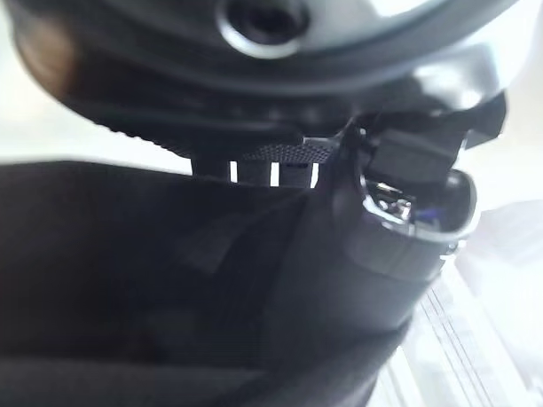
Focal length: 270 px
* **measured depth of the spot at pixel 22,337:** 6 centimeters
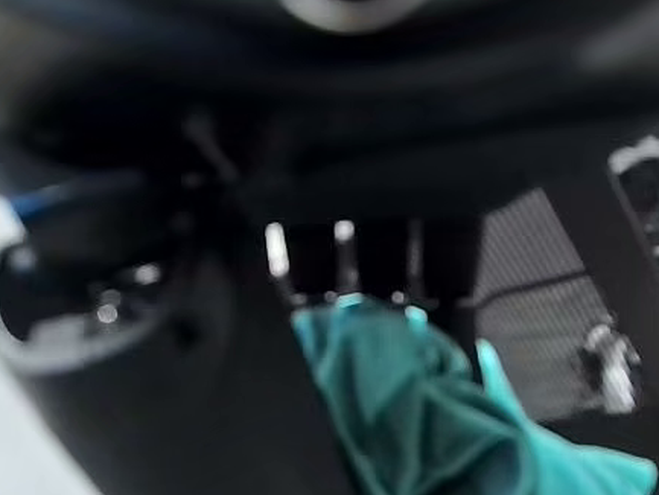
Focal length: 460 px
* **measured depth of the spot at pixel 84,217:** 6 centimeters
